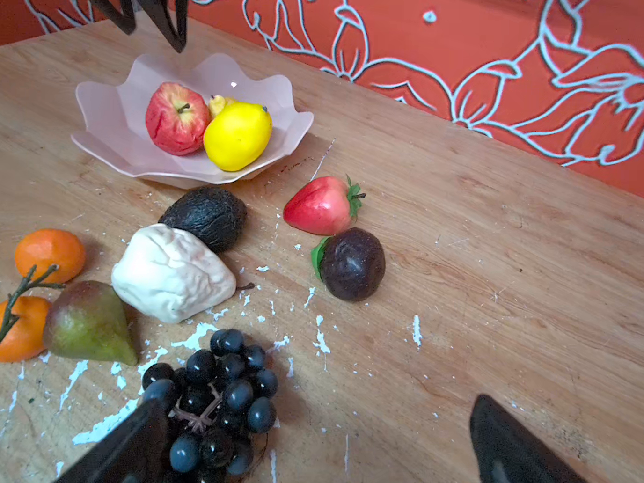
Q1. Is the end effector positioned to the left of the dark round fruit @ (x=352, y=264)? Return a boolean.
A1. True

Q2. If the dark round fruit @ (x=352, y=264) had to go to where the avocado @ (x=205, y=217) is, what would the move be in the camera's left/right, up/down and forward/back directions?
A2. Left by 128 mm / up by 38 mm / forward by 13 mm.

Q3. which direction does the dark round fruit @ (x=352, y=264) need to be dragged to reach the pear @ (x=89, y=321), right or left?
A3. Left.

